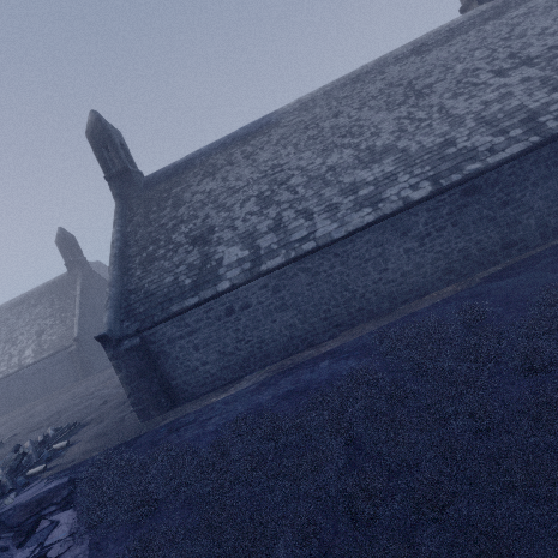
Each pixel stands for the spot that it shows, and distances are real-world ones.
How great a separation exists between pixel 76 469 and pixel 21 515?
7.34ft

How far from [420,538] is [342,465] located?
1926mm

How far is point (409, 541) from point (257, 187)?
12.6 meters

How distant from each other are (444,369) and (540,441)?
9.65 ft

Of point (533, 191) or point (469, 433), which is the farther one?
point (533, 191)

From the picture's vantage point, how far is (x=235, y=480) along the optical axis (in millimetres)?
6566

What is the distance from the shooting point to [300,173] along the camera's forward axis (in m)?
14.6

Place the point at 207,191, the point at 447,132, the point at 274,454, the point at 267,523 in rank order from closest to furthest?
the point at 267,523, the point at 274,454, the point at 447,132, the point at 207,191

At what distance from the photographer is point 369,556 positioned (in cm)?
419

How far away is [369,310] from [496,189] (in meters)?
5.29

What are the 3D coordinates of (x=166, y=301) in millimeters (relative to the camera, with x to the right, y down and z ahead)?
(-3894, 758, 12896)

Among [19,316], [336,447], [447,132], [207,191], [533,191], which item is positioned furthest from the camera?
[19,316]

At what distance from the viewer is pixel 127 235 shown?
15888mm

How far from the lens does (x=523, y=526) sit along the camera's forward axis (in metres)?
3.92

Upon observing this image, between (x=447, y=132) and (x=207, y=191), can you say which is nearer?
(x=447, y=132)

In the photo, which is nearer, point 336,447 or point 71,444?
point 336,447

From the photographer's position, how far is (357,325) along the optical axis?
41.6 feet

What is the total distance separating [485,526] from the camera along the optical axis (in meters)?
3.96

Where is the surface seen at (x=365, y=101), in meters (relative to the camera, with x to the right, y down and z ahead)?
(3.57, -7.50, 16.13)

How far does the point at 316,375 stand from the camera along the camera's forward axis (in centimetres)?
1029

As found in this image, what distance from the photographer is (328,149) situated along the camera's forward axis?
14.9m

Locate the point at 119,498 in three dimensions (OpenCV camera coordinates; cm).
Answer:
(-323, 440, 771)

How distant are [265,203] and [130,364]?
737 centimetres
